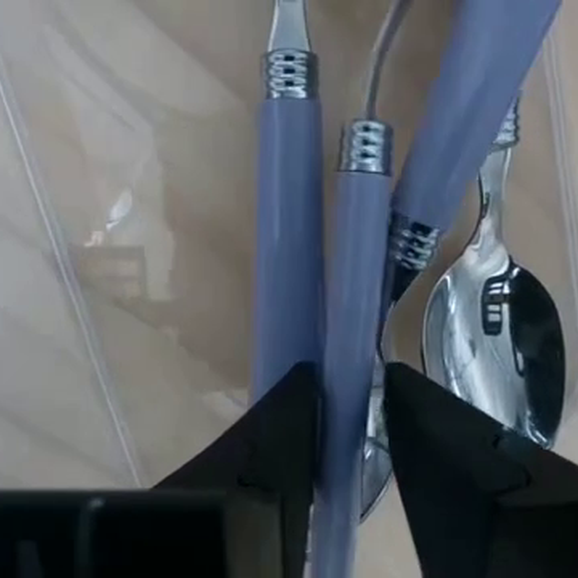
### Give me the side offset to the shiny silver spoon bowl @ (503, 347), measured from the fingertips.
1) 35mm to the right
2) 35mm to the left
1

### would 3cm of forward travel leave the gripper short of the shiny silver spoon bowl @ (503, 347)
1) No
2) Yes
1

